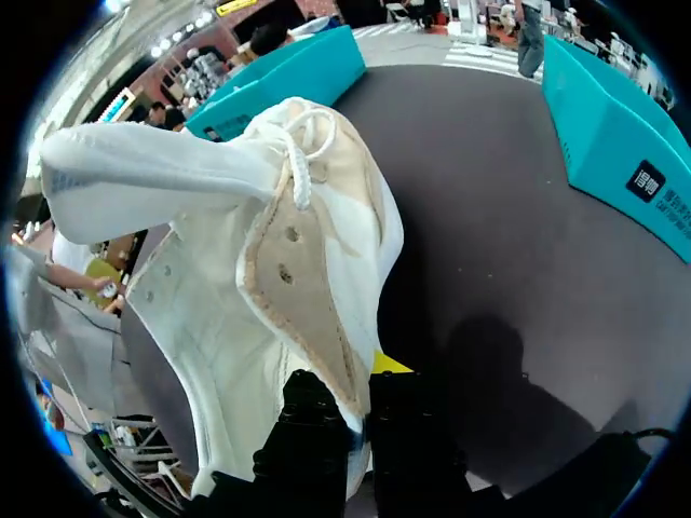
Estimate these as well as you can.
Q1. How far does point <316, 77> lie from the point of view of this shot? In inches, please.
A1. 11.8 in

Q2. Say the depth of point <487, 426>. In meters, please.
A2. 0.134 m

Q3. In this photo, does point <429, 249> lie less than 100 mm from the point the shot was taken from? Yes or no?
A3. no

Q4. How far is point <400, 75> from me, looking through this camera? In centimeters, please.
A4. 35.9 cm

